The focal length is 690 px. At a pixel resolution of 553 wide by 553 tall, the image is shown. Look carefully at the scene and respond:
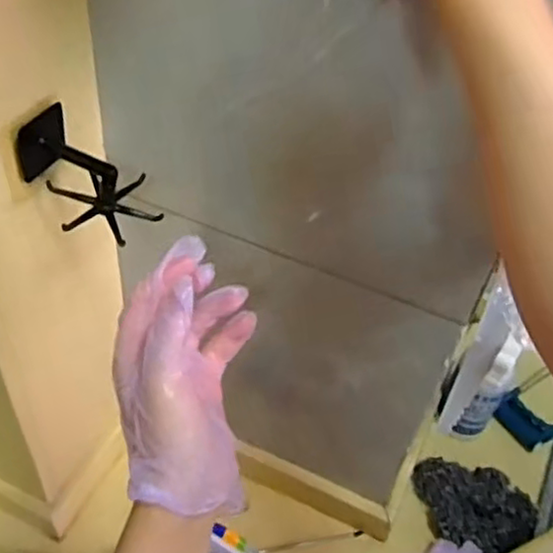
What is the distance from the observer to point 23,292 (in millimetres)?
566

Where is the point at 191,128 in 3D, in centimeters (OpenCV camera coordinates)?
(-6.8, -11.7, 55.3)

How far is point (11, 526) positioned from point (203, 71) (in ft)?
1.85

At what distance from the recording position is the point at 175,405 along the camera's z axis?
0.35 metres

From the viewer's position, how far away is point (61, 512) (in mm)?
759

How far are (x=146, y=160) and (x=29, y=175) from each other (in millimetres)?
117

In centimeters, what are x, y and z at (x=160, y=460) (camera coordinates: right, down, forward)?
(-5.9, 9.4, 34.5)

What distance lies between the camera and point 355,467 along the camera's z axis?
0.83m

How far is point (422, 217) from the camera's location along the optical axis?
50.5 centimetres

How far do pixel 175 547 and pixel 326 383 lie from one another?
48.3 centimetres

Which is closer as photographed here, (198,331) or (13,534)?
(198,331)

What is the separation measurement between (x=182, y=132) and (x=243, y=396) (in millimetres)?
373

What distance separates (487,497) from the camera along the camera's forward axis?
809mm

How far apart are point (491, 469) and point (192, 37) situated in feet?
2.04

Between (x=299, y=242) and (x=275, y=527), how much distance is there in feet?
1.26

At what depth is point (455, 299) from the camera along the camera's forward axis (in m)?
0.54

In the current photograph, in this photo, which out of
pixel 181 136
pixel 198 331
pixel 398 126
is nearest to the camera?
pixel 198 331

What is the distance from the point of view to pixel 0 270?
524 millimetres

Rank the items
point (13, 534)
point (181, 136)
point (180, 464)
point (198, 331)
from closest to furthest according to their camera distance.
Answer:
point (180, 464) → point (198, 331) → point (181, 136) → point (13, 534)

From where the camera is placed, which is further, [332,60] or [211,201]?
[211,201]

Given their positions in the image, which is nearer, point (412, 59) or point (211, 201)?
point (412, 59)

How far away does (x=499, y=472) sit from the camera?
0.83m

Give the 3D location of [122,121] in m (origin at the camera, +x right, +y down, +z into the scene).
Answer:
(-0.128, -0.128, 0.577)
